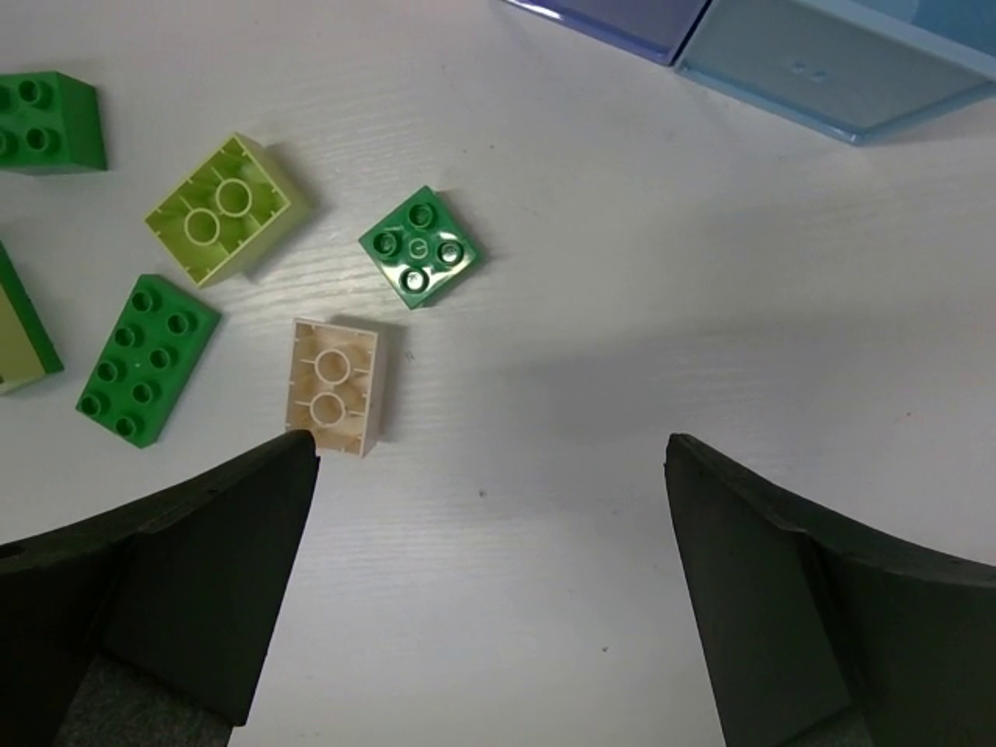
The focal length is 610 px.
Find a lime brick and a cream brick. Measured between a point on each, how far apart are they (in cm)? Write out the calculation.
Lime brick: at (226, 207), depth: about 21.4 cm
Cream brick: at (333, 386), depth: about 22.3 cm
Difference across the image: about 7.3 cm
Depth difference = 22.3 - 21.4 = 0.9 cm
Total distance = sqrt(difference across the image^2 + depth difference^2) = sqrt(7.3^2 + 0.9^2) = 7.4 cm
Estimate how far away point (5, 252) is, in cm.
24.2
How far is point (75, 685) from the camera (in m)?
0.070
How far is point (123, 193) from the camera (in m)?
0.236
